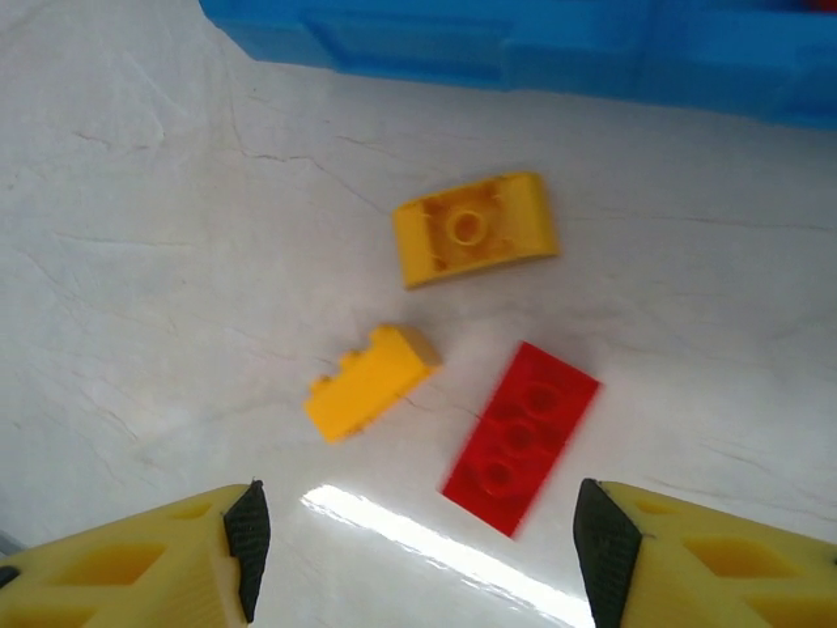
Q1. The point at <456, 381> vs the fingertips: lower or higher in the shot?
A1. Higher.

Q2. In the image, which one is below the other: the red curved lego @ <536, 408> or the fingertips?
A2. The fingertips.

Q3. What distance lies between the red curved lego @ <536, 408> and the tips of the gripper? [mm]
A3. 100 mm.

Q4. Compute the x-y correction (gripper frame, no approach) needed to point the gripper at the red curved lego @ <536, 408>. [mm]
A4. Right 43 mm / down 38 mm.

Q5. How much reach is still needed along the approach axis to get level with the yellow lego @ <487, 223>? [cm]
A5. 11.9 cm.

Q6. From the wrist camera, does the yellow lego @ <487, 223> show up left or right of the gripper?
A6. Right.

